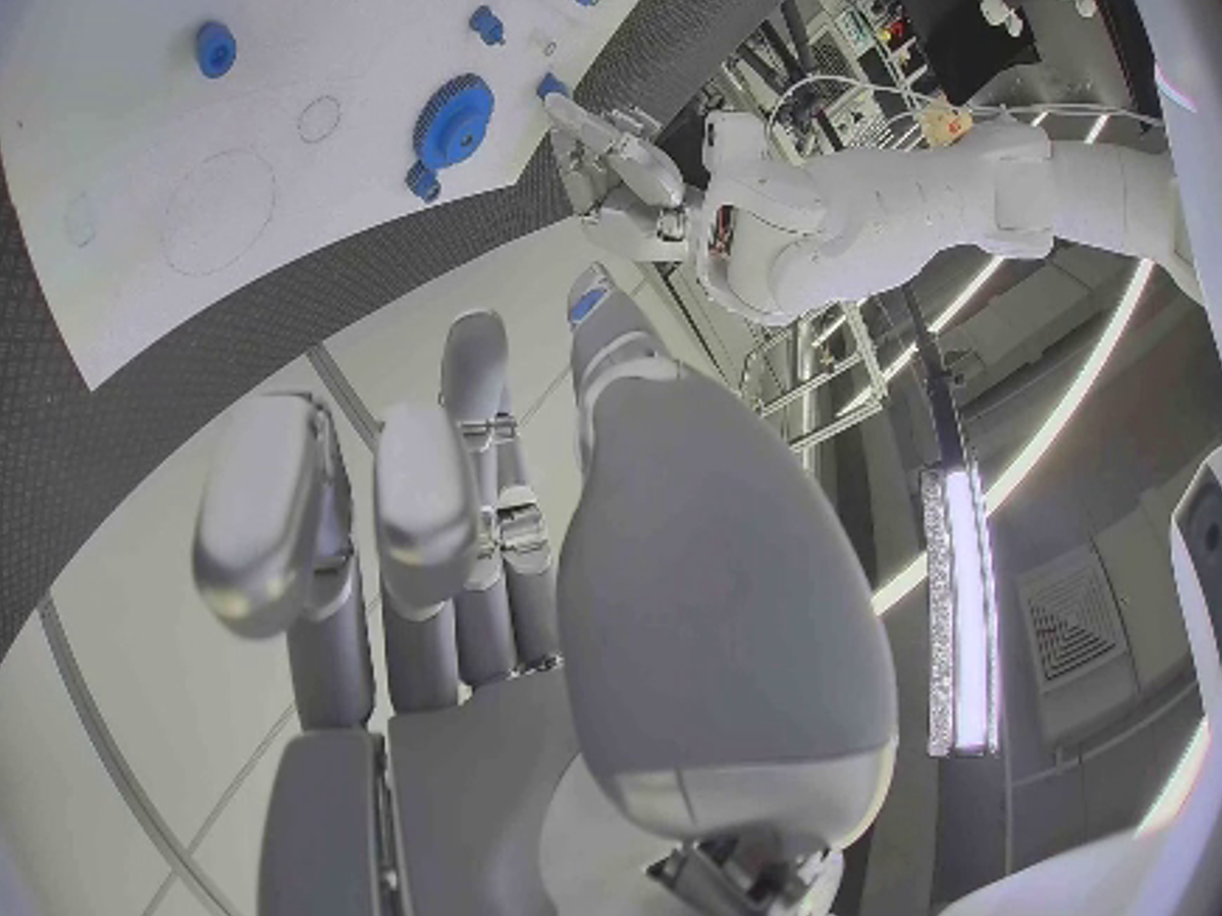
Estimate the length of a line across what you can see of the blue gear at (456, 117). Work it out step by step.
Real size ≈ 5.9 cm
Opposite edges: (425, 165), (481, 81)
Apparent size = √((481 - 425)² + (165 - 81)²) = 101 px
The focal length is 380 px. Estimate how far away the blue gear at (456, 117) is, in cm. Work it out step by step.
Depth = focal length · real size / apparent size = 380 · 5.9 / 101 = 22.2 cm
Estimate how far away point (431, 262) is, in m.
0.396
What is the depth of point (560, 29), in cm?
21.8
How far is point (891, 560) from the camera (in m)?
2.036
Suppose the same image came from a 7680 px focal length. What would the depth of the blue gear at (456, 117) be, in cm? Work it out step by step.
Depth = focal length · real size / apparent size = 7680 · 5.9 / 101 = 448.6 cm
